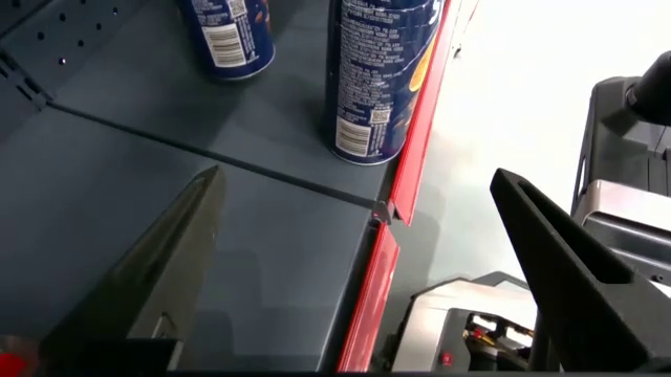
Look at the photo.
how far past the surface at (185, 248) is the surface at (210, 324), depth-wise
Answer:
123 mm.
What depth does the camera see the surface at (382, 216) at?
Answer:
252 mm.
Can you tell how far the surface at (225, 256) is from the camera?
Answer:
234 mm.
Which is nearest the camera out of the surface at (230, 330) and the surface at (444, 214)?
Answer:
The surface at (230, 330).
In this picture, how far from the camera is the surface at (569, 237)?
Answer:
96 mm.
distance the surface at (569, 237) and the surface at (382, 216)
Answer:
159 mm.
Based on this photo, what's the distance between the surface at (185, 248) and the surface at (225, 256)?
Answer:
151 mm.
